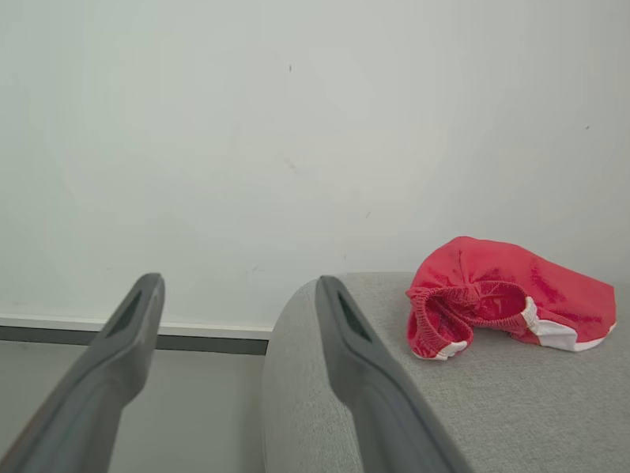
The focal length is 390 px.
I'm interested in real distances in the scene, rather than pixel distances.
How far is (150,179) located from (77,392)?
0.687 meters

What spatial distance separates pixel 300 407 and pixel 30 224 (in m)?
0.643

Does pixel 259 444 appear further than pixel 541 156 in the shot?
No

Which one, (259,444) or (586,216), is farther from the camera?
(586,216)

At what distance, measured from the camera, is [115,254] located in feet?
2.360

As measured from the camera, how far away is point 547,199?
831 millimetres

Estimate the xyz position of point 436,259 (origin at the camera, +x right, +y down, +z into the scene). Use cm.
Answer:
(12.0, 2.4, 41.6)

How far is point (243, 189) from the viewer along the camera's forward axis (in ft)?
2.364

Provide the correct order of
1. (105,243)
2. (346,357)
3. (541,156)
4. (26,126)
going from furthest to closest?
(541,156)
(105,243)
(26,126)
(346,357)

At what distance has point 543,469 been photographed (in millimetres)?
269

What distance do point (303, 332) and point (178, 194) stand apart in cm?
39.9

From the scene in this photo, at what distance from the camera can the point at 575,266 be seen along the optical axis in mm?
890

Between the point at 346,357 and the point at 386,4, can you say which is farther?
the point at 386,4

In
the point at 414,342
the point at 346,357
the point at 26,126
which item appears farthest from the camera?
the point at 26,126

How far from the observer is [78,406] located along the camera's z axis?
5.9 cm

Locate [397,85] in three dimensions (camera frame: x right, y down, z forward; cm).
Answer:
(13.5, -25.7, 70.3)

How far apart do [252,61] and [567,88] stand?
551 mm

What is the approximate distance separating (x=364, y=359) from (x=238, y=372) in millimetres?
786

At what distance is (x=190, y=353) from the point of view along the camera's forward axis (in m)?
0.823

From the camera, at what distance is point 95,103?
2.031 ft

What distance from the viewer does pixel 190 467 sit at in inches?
22.62

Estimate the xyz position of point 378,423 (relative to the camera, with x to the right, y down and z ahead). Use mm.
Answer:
(11, 34, 71)

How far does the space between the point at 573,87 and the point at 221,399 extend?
0.855m
